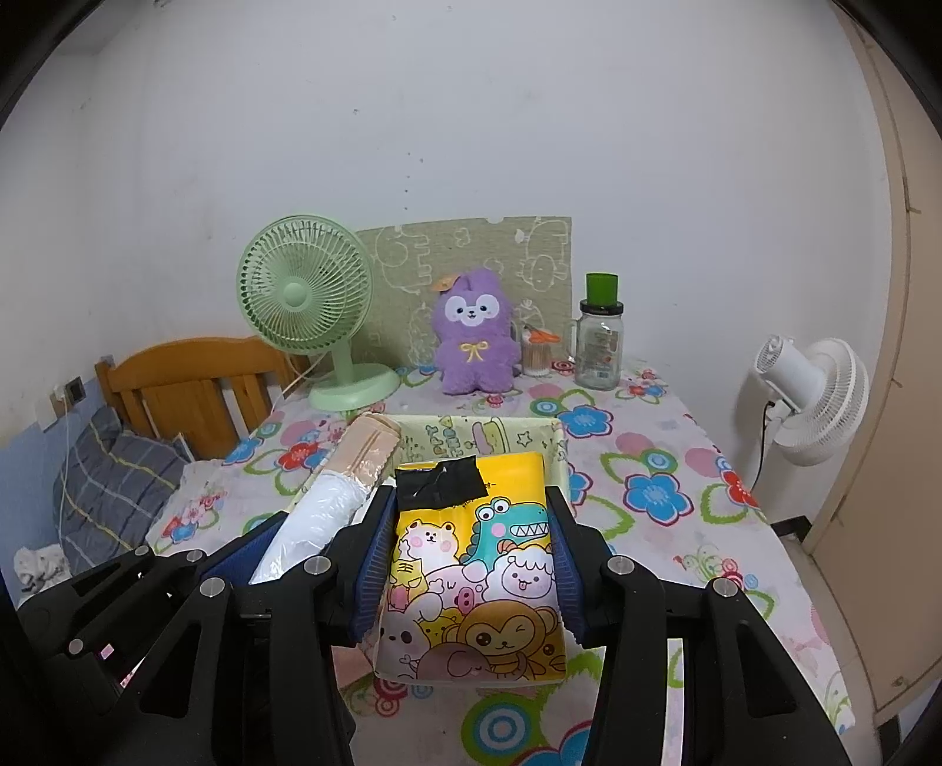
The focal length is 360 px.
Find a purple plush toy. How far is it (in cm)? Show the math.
Position in the image: (476, 355)
Endpoints: (437, 334), (510, 328)
Size in pixels = √((510 − 437)² + (334 − 328)²) = 73 px
Real size ≈ 12.0 cm
Distance = focal length × real size / size in pixels = 360 × 12.0 / 73 = 59.2 cm
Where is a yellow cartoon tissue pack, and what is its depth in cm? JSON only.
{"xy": [469, 610], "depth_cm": 8.5}
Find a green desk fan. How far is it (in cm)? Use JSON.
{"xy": [305, 277], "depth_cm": 44.3}
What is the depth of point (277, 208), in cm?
59.3
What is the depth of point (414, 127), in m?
0.517
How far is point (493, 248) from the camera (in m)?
0.620
